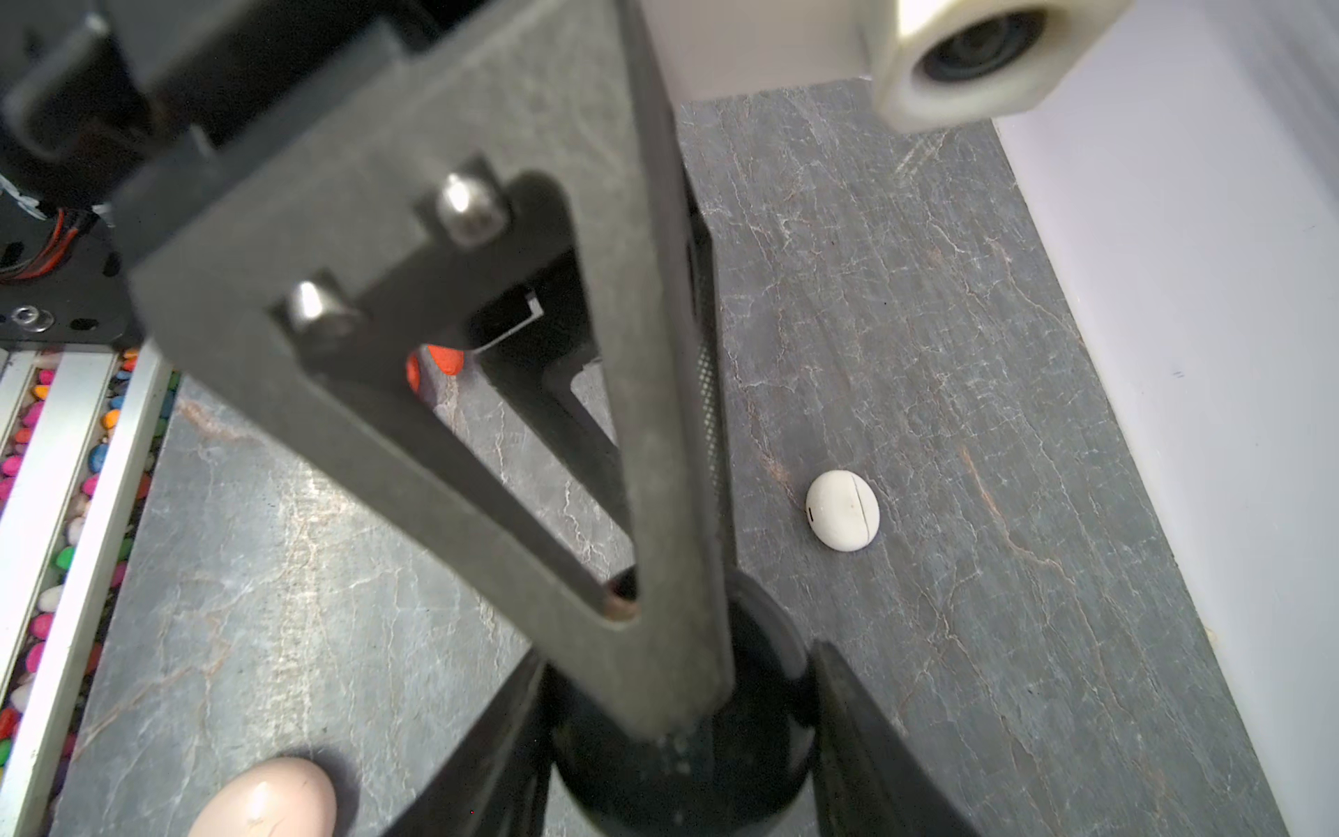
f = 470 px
Q1. I'd like to know the width of the white round clamshell case at (x=844, y=510). I need it in centimeters.
A1. approx. 5.0 cm

Q2. Work out whether the white round clamshell case at (x=844, y=510) or the grey stone-patterned tabletop at (x=943, y=347) is the more distant one.
A2. the grey stone-patterned tabletop

Q3. In three-dimensional space, how far apart are the grey stone-patterned tabletop at (x=943, y=347) and the white round clamshell case at (x=844, y=510) in centimeters?
A3. approx. 19.7 cm

